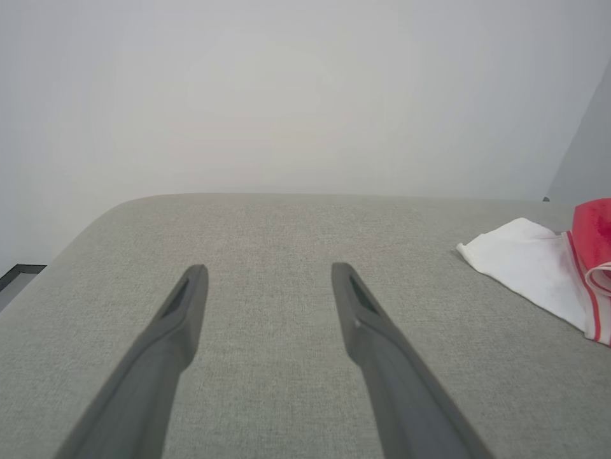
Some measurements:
Please compare the spot at pixel (x=376, y=239) and the spot at pixel (x=334, y=141) and say which is nearer to the camera. Reply in plain English.
That would be the spot at pixel (x=376, y=239).

Would you say the spot at pixel (x=541, y=225) sits under 0.7m away from the camera? (Y/N)
Y

Seen from the camera, which is farther off, the spot at pixel (x=468, y=293) or the spot at pixel (x=492, y=42)? Reply in plain English.
The spot at pixel (x=492, y=42) is more distant.

Camera-to-spot at pixel (x=185, y=221) range? Reply in plain English.
Approximately 0.399m.

Give me the range from the camera to the spot at pixel (x=549, y=84). Reply in plain English.
About 0.609m from the camera.

How far are the spot at pixel (x=468, y=293) and the spot at pixel (x=334, y=141) from each other? Reply in plain English.
My estimate is 0.419m.

